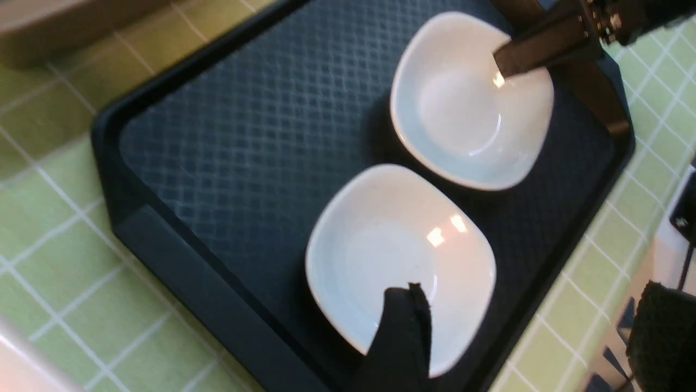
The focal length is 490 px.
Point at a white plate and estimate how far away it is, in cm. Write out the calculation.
Position in the image: (395, 237)
Edges: (322, 213), (477, 329)
Span in the image = sqrt((477 - 322)^2 + (329 - 213)^2) = 194 px
Actual span: about 12.8 cm
Distance from the camera = focal length * actual span / span in the image = 490 * 12.8 / 194 = 32.3 cm
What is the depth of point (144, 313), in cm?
29.3
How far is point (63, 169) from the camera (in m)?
0.30
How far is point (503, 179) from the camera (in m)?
0.39
